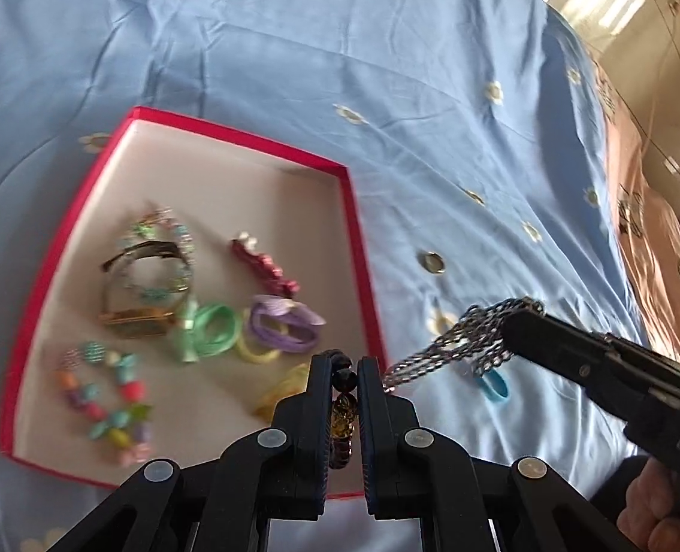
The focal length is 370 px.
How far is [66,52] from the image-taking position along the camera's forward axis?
0.281m

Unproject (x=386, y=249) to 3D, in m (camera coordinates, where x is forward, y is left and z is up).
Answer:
(0.343, -0.044, 0.025)

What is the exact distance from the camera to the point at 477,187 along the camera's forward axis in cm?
52.3

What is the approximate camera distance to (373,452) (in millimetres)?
78

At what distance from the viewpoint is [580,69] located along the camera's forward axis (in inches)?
25.80

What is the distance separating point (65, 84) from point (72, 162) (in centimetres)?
16.2

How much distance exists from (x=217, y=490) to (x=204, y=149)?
0.993 ft

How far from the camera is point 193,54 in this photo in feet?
1.230

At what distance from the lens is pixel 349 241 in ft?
1.002

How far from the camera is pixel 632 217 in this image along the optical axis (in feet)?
3.037

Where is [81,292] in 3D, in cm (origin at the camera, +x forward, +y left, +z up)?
(18.3, 15.6, -1.0)

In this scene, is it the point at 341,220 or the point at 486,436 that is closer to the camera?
the point at 486,436

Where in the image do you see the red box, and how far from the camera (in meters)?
(59, 263), 0.173 meters

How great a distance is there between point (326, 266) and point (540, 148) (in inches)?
25.25

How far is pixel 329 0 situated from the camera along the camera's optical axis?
0.433m

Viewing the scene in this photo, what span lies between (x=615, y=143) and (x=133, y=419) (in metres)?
1.220

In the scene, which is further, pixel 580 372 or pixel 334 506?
pixel 334 506

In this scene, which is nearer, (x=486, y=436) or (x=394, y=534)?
(x=394, y=534)
